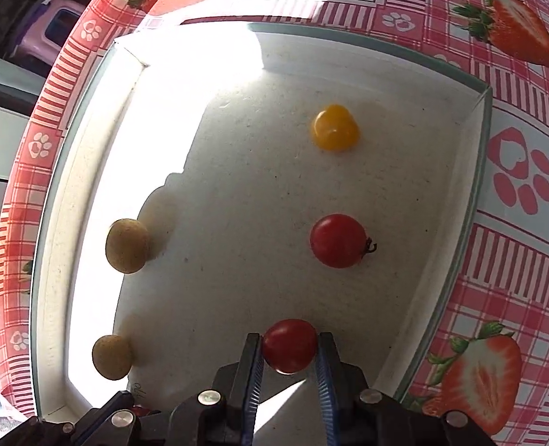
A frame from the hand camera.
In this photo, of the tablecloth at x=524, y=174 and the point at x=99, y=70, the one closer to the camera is the tablecloth at x=524, y=174.
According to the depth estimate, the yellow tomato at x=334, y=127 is 11 cm from the camera.
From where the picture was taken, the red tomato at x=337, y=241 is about 11 cm away.
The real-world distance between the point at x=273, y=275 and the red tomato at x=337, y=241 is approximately 4 cm.
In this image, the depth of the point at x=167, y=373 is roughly 14 cm.
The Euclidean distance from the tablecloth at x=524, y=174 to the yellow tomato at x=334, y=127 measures 10 cm.
